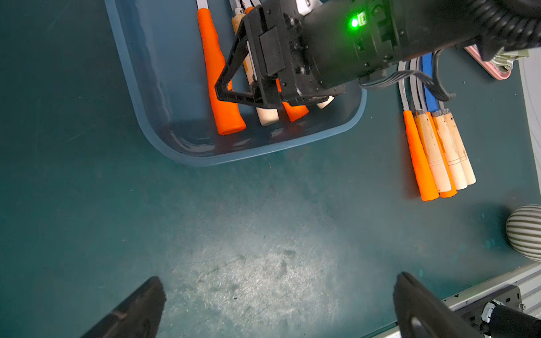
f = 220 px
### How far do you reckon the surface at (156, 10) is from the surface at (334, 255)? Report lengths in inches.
14.6

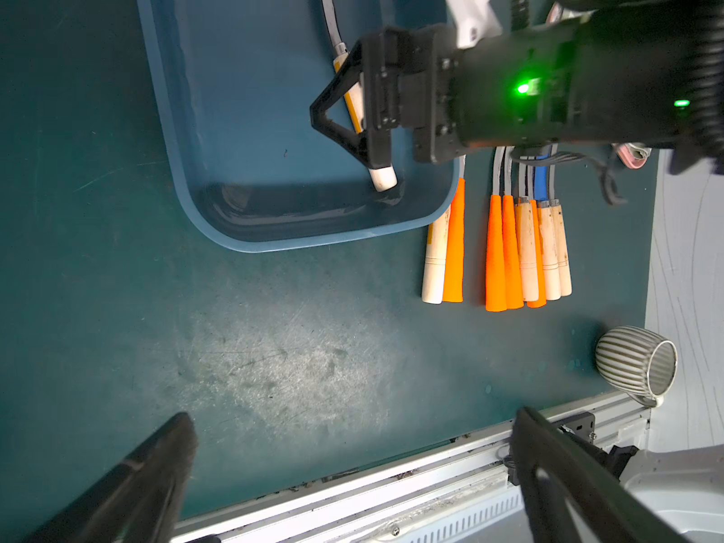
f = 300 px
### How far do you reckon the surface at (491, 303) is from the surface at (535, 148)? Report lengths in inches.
11.3

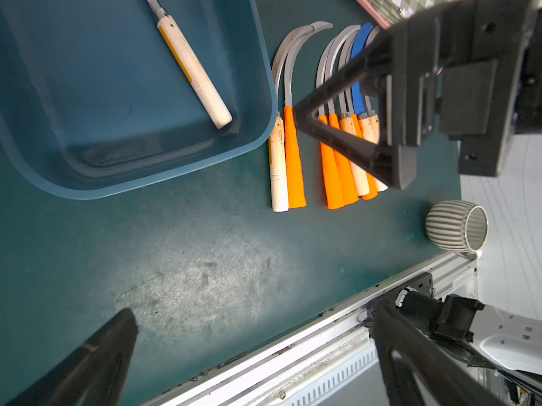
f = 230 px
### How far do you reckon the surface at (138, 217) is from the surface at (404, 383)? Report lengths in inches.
10.7

